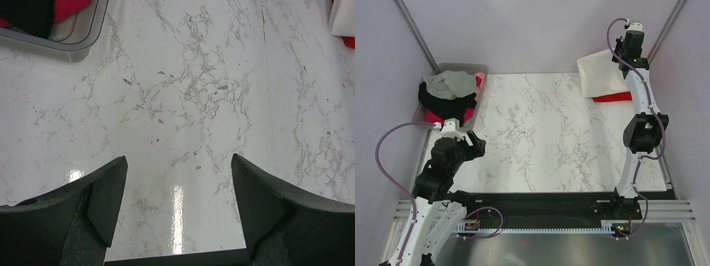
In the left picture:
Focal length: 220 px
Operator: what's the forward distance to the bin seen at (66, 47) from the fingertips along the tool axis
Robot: The forward offset of the bin seen at (66, 47) from the gripper's fingertips along the tool axis is 17.3 cm.
